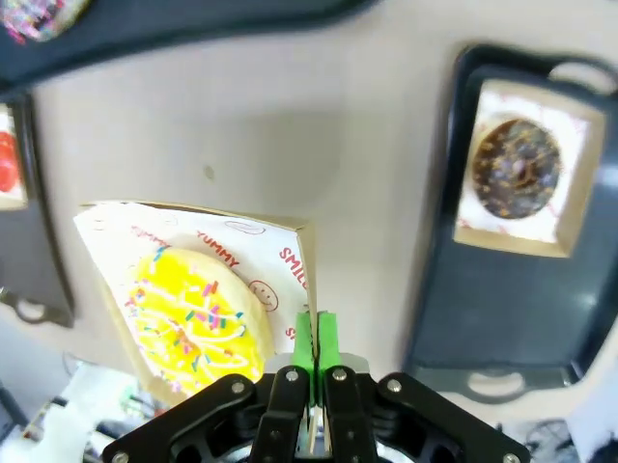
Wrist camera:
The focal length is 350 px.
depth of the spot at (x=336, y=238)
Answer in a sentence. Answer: That's 35.5 cm.
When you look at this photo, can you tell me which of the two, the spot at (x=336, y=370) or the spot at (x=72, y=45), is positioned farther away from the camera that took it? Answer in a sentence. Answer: The spot at (x=72, y=45) is deeper.
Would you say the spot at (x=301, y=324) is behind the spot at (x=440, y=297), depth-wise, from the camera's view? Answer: No.
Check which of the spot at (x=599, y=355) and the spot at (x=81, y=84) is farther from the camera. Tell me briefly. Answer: The spot at (x=599, y=355).
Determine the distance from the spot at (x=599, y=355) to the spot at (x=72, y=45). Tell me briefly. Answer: Looks like 81.9 cm.
